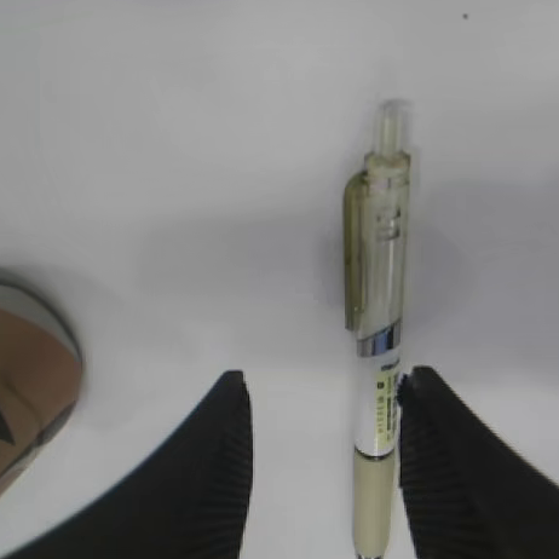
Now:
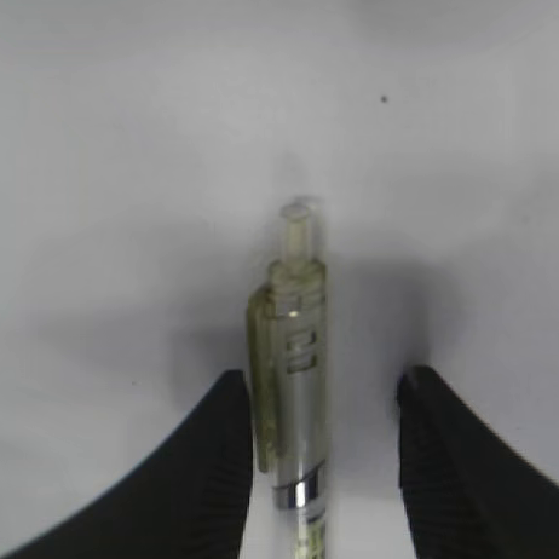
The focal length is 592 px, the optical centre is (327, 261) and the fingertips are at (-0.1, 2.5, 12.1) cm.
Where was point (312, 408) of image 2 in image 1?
[393, 273]
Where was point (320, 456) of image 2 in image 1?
[396, 315]
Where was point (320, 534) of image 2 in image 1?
[394, 379]
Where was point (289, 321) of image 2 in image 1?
[379, 198]
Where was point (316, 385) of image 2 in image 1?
[398, 253]
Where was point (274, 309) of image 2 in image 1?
[367, 189]
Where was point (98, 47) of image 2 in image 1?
out of view
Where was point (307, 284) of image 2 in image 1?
[395, 169]
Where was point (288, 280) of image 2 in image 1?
[380, 164]
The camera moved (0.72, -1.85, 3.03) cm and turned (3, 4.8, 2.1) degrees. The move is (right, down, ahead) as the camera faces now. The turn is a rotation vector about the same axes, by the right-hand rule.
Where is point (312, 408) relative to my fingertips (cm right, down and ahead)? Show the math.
In image 1: (393, 273)
Lens distortion: small
Corrected for the turn = (393, 273) rotated by (-3, -4.8, -2.1) degrees = (344, 302)
Parallax in y = 302 - 408 = -106 px
Pixels from centre = 302 - 261 = 41 px
Depth = (focal length × move down - pixels from centre × move ahead) / parallax = (592 × (-1.85) - 41 × 3.03) / (-106) = (-1095.2 - 124.23) / (-106) = -1219.43 / (-106) = 11.5 cm
Right of the camera = (x - centre x) × depth / focal length = (312 - 327) × 11.5 / 592 = -0.3 cm
Down from the camera = (y - centre y) × depth / focal length = (408 - 261) × 11.5 / 592 = 2.9 cm
Offset = (right, down, depth) - fingertips = (-0.3, 2.9, 11.5) - (-0.1, 2.5, 12.1) = (-0.2, 0.4, -0.6) cm
Is that point where the fingertips would close? yes
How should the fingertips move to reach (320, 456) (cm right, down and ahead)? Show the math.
In image 1: (396, 315)
Lens distortion: small
Corrected for the turn = (396, 315) rotated by (-3, -4.8, -2.1) degrees = (349, 344)
Parallax in y = 344 - 456 = -112 px
Pixels from centre = 344 - 261 = 83 px
Depth = (focal length × move down - pixels from centre × move ahead) / parallax = (592 × (-1.85) - 83 × 3.03) / (-112) = (-1095.2 - 251.49) / (-112) = -1346.69 / (-112) = 12.0 cm
Right of the camera = (x - centre x) × depth / focal length = (320 - 327) × 12.0 / 592 = -0.1 cm
Down from the camera = (y - centre y) × depth / focal length = (456 - 261) × 12.0 / 592 = 4.0 cm
Offset = (right, down, depth) - fingertips = (-0.1, 4.0, 12.0) - (-0.1, 2.5, 12.1) = (0.0, 1.5, -0.1) cm
Is that point where the fingertips would close? maybe
